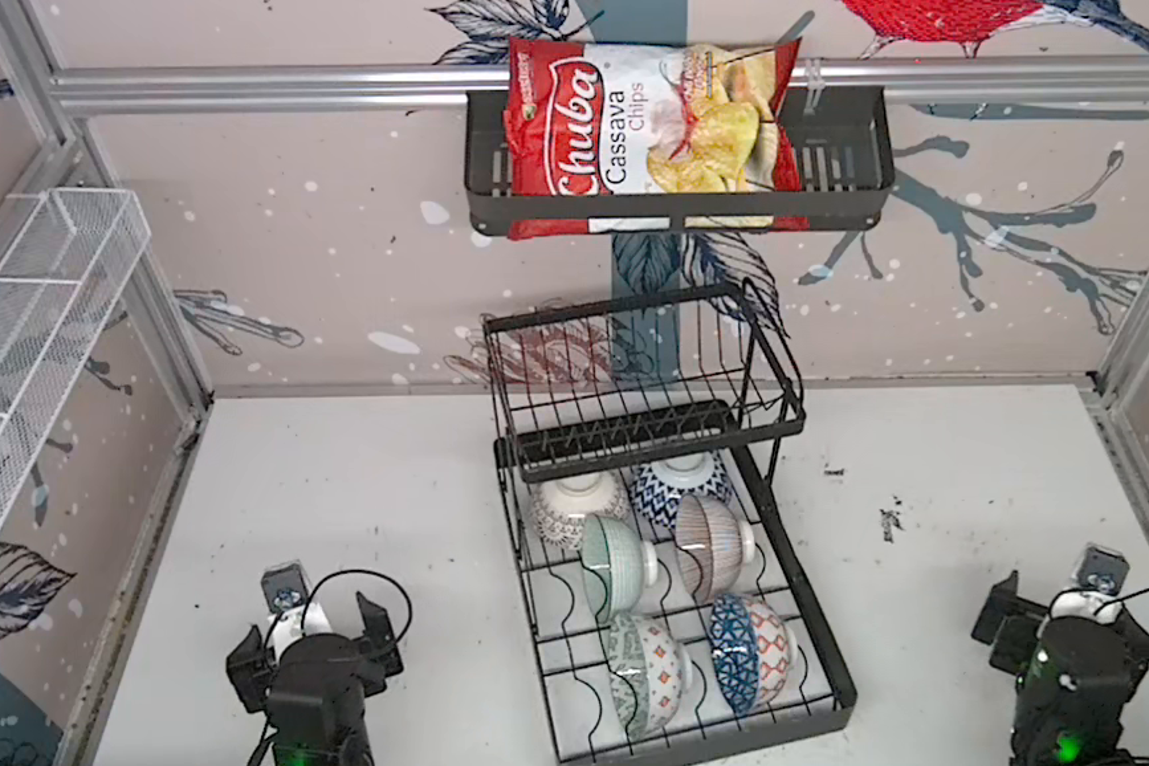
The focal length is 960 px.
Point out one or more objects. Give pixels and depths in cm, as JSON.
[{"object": "orange and blue patterned bowl", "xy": [661, 485], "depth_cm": 104.7}, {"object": "white red dotted bowl", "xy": [565, 506], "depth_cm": 103.5}, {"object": "maroon striped bowl", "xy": [713, 547], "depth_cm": 95.1}, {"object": "red cassava chips bag", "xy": [587, 117], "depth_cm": 88.8}]
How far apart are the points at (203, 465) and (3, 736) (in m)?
0.375
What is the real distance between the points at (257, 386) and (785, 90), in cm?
76.2
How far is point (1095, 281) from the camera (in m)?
1.164
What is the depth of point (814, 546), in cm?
108.4
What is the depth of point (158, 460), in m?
1.215
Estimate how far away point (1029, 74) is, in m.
0.941
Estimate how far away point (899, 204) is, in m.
1.083
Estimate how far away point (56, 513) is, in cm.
99.3
